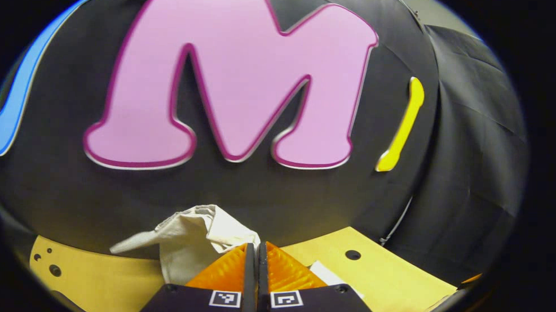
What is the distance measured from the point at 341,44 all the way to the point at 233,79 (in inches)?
6.35

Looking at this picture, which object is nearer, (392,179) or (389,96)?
(389,96)

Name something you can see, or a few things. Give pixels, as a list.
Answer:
- crumpled off-white cloth trousers [190,237]

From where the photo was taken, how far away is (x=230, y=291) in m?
0.063

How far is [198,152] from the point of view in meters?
0.181

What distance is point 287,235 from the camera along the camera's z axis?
384mm

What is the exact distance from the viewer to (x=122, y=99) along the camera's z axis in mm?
112

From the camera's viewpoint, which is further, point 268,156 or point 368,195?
point 368,195

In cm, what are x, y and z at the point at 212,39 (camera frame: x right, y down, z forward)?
(-5.7, -12.5, 12.7)

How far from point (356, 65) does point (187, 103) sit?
0.232 meters

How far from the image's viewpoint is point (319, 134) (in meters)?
0.245

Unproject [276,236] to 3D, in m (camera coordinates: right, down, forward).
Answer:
(0.000, 0.201, 0.361)

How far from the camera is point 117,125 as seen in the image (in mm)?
120

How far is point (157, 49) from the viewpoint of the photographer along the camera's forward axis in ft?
0.351

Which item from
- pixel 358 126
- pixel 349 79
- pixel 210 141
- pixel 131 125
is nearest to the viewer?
pixel 131 125

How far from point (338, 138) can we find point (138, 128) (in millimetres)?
263

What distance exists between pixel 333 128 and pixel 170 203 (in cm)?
25.5

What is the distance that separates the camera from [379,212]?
60.0 centimetres
